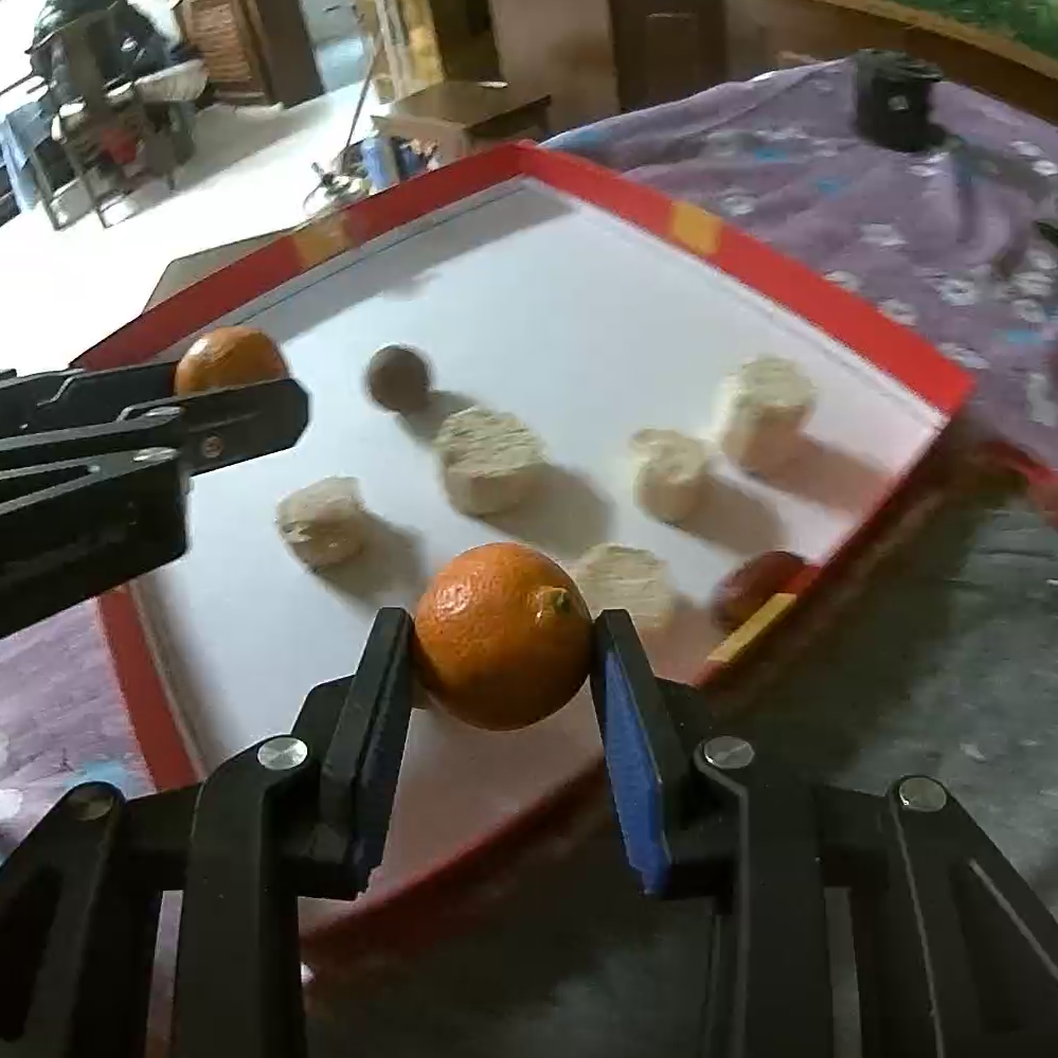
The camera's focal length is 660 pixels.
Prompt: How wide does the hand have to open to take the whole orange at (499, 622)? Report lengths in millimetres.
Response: roughly 30 millimetres

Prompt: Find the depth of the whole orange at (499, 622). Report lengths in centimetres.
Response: The camera is 10.6 centimetres from the whole orange at (499, 622).

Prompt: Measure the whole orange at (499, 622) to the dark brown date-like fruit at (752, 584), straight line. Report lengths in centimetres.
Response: Around 8.2 centimetres.

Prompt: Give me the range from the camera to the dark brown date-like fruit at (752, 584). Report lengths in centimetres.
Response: Maybe 15.6 centimetres.

